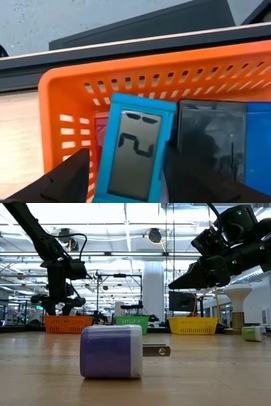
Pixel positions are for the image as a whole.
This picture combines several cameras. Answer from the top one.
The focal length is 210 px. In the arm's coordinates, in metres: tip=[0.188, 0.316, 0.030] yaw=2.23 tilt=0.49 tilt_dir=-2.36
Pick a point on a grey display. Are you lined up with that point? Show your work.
Grey display: pixel (134, 155)
Where the gripper would land: (125, 155)
Offset right in the image ≈ 0.004 m
Offset up in the image ≈ 0.001 m
Image right, in the arm's axes = (cos(yaw), sin(yaw)) = (cos(2.23), sin(2.23)) = (-0.612, 0.790)
Image up, in the arm's axes = (-sin(yaw), cos(yaw)) = (-0.790, -0.612)
Move = offset right × image right + offset up × image up = 0.004 × (-0.612, 0.790) + 0.001 × (-0.790, -0.612) = (-0.003, 0.003) m
New position = tip + move = (0.188, 0.316) + (-0.003, 0.003) = (0.185, 0.319) m
Length of the move = √((-0.003)² + 0.003²) = 0.004 m
Lined up (within 0.02 m)? 0.004 < 0.02, so yes
